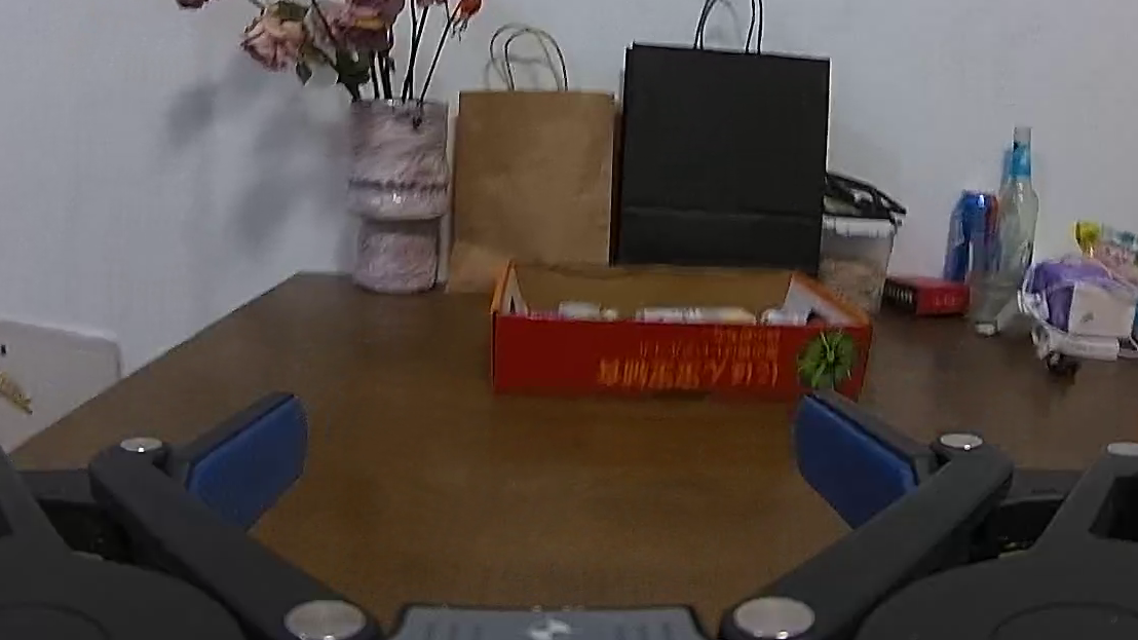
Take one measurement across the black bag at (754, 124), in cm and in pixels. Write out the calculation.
Actual size ~ 25.4 cm
Edge pixels: (623, 117), (826, 128)
Size in pixels = sqrt((826 - 623)**2 + (128 - 117)**2) = 203 px
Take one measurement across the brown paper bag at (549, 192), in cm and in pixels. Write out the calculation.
Actual size ~ 20.7 cm
Edge pixels: (454, 188), (611, 195)
Size in pixels = sqrt((611 - 454)**2 + (195 - 188)**2) = 157 px
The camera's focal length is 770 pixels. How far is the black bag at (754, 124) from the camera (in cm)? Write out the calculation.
Depth = focal length * actual size / size in pixels = 770 * 25.4 / 203 = 96.3 cm
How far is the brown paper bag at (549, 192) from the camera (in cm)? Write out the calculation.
Depth = focal length * actual size / size in pixels = 770 * 20.7 / 157 = 101.5 cm
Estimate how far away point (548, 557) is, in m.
0.385
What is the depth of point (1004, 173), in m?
0.998
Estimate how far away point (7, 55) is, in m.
1.054
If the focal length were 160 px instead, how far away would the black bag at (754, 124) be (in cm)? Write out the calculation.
Depth = focal length * actual size / size in pixels = 160 * 25.4 / 203 = 20.0 cm
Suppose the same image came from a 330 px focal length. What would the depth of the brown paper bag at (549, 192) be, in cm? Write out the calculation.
Depth = focal length * actual size / size in pixels = 330 * 20.7 / 157 = 43.5 cm
